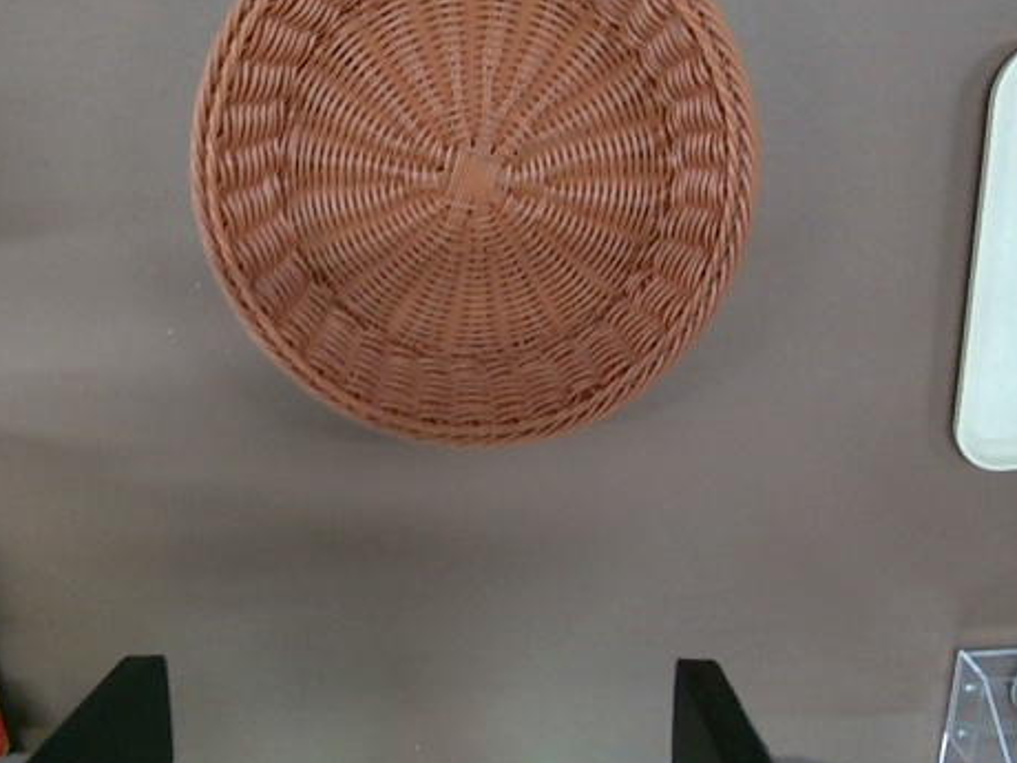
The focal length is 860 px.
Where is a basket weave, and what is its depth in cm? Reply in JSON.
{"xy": [474, 151], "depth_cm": 48.0}
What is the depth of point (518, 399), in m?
0.51
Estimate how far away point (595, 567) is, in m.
0.59
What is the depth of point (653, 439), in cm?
55.8
